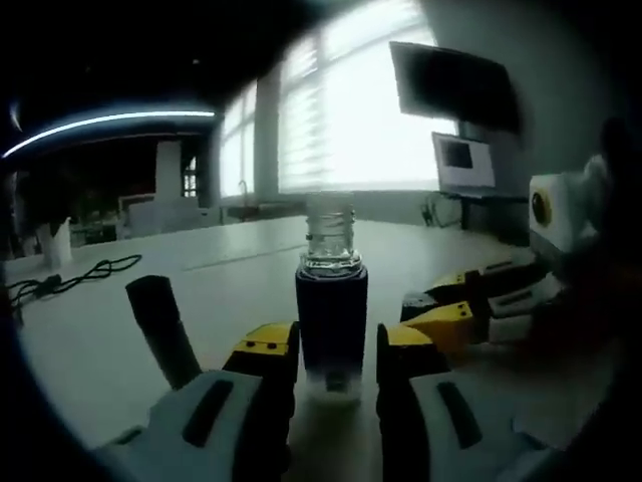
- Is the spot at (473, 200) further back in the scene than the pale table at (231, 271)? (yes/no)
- yes
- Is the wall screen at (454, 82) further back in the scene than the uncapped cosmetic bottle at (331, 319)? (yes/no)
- yes
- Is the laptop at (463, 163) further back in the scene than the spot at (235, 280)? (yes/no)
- yes
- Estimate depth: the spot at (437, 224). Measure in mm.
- 728 millimetres
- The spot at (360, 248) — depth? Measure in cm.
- 46.6 centimetres
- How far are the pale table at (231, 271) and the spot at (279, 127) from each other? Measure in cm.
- 217.6 centimetres
